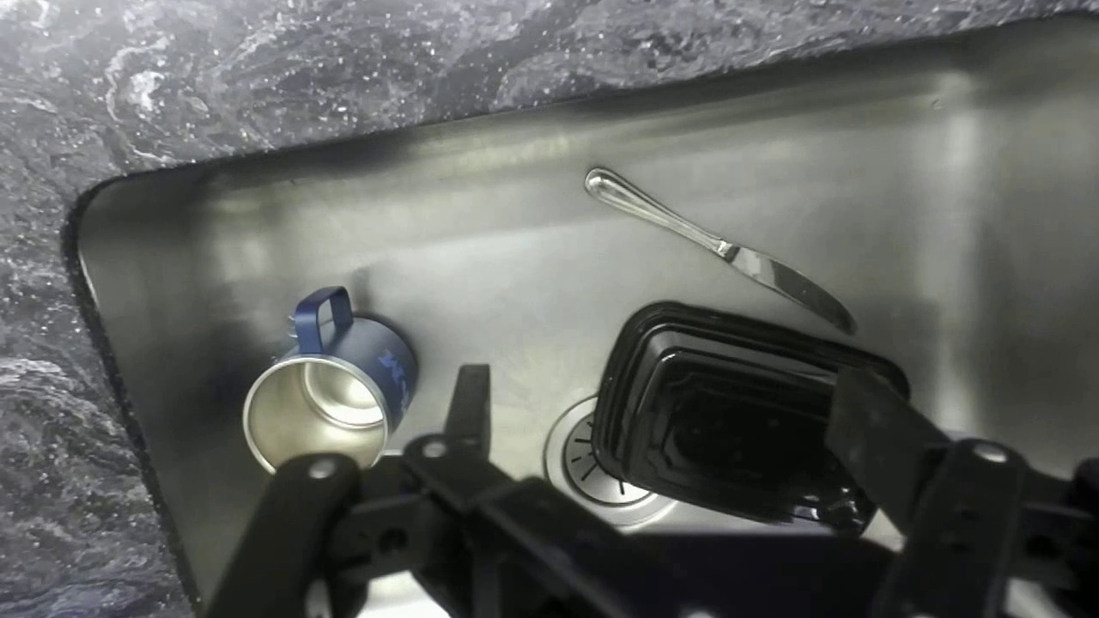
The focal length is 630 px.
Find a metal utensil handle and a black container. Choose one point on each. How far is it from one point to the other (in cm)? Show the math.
Metal utensil handle: at (608, 187), depth: about 43.2 cm
Black container: at (719, 378), depth: about 42.6 cm
Difference in the image plane: about 15.0 cm
Depth difference = 43.2 - 42.6 = 0.6 cm
Total distance = sqrt(difference in the image plane^2 + depth difference^2) = sqrt(15.0^2 + 0.6^2) = 15.0 cm
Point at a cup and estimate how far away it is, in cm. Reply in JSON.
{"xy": [326, 404], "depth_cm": 46.5}
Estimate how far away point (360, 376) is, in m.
0.369
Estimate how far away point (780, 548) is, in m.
0.093
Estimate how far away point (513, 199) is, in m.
0.439
